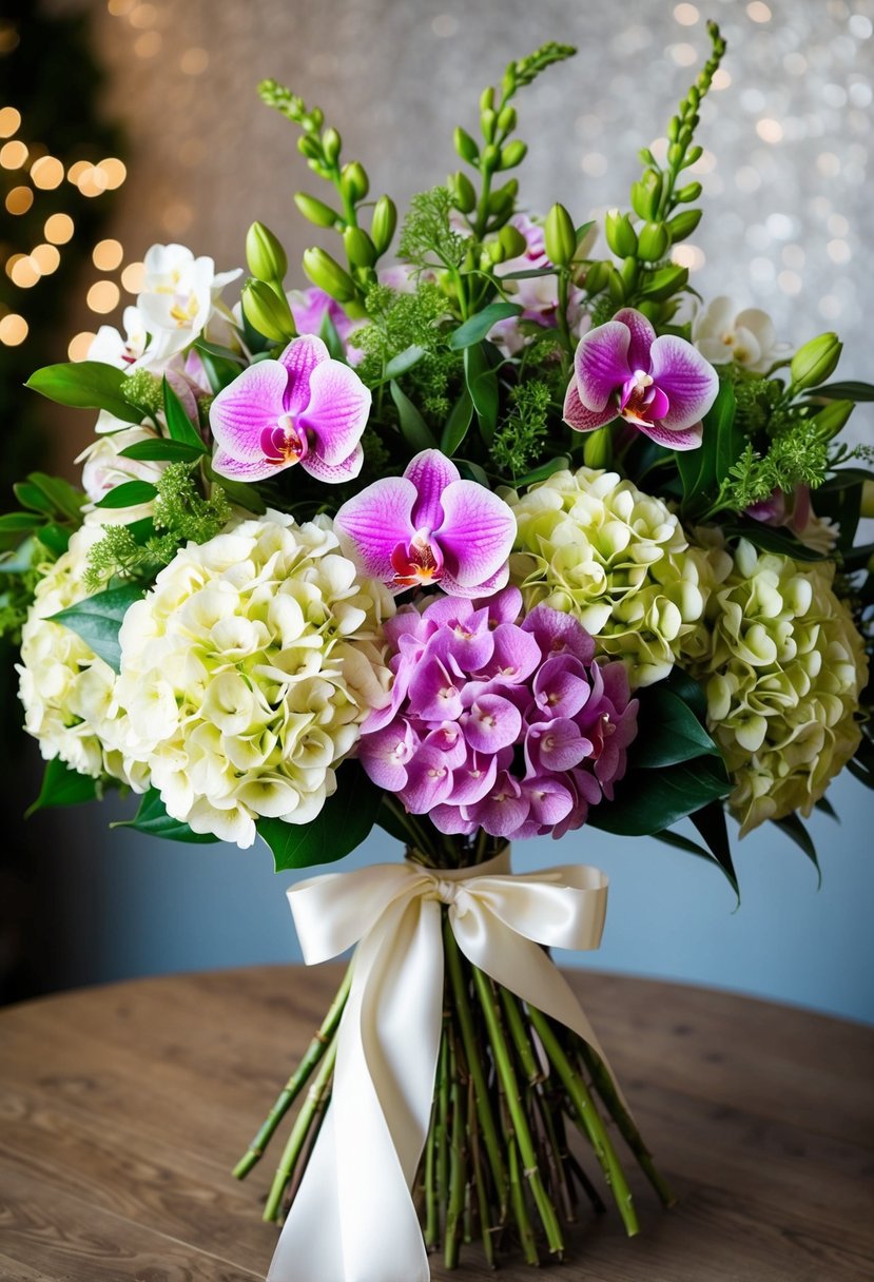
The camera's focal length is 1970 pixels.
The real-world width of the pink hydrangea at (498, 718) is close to 5.3 in.
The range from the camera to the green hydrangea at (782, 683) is 44.3 in.
